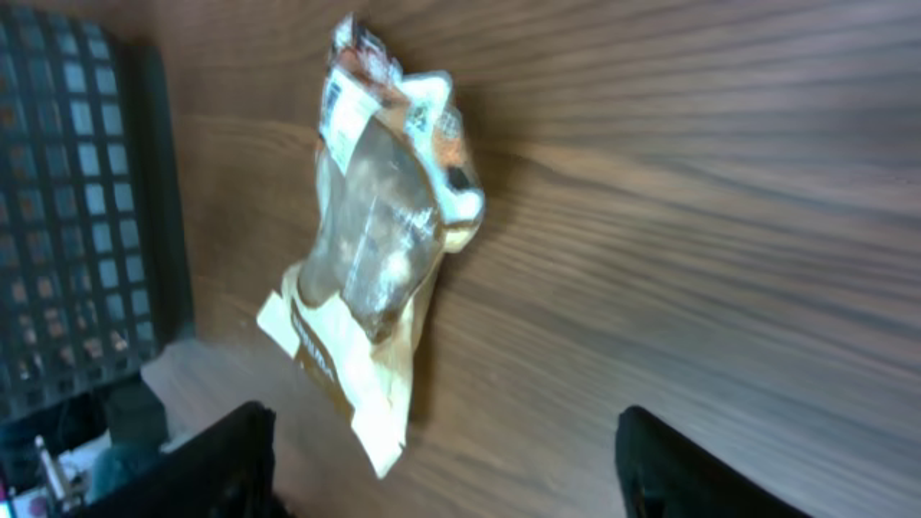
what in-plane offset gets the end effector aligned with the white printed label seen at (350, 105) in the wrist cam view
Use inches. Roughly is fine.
Move the gripper 2 inches left and 2 inches up.
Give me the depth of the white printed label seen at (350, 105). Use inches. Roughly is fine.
Estimated at 9 inches.
